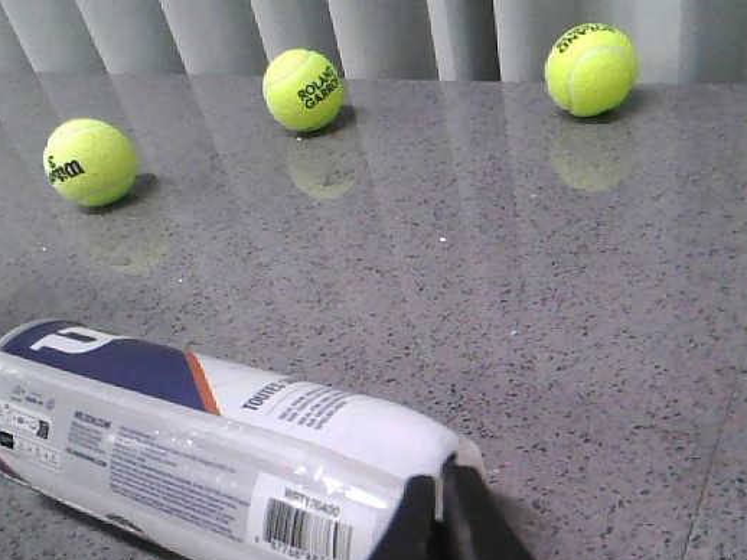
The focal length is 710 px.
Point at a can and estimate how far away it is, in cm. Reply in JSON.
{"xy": [267, 477], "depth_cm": 23.1}
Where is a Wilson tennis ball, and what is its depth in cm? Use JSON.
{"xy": [91, 159], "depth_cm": 54.2}
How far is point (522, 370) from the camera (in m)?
0.345
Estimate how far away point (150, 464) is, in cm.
25.0
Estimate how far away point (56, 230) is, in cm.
54.9
